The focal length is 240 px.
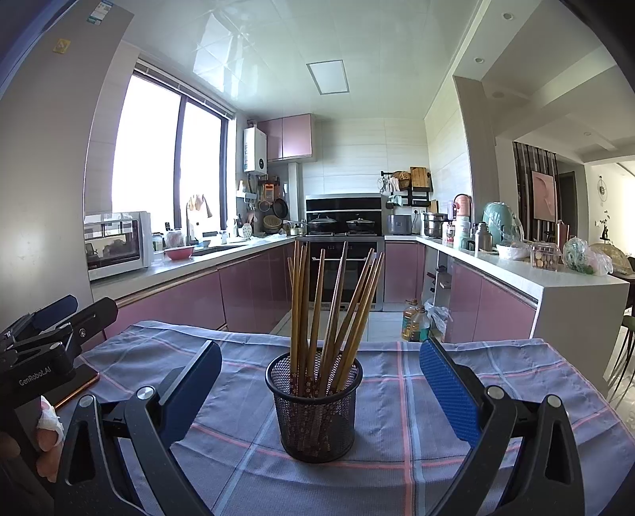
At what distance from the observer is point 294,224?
277.2cm

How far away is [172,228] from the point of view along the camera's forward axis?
158.2 centimetres

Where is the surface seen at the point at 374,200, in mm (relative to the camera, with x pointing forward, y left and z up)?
(2616, -630, 841)

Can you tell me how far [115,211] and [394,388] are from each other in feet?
5.208

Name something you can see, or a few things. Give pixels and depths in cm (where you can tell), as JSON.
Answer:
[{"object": "microwave", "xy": [115, 245], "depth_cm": 69.0}, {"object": "chopsticks", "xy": [332, 305]}, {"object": "cluttered white counter", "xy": [555, 276]}, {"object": "plaid tablecloth", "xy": [456, 457], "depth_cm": 16.4}, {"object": "black oven", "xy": [357, 276]}, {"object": "mesh holder", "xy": [315, 408]}]

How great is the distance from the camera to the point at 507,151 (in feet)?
7.269

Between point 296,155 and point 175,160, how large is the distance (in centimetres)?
140.7

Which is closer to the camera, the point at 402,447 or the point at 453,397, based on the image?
the point at 453,397

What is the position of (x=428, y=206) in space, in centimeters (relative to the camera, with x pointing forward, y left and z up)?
(256.0, -127.3, 79.9)

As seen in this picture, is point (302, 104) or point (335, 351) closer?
point (335, 351)

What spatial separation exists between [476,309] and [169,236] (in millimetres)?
1754

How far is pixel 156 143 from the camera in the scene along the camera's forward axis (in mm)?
1290

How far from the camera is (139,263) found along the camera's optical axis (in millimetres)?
801

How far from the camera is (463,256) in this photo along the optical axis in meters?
1.018

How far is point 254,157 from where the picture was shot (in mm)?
2313

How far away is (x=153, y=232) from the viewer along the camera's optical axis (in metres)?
1.388

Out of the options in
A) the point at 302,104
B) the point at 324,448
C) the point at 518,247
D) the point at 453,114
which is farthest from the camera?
the point at 302,104

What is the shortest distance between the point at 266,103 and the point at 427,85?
1618 mm
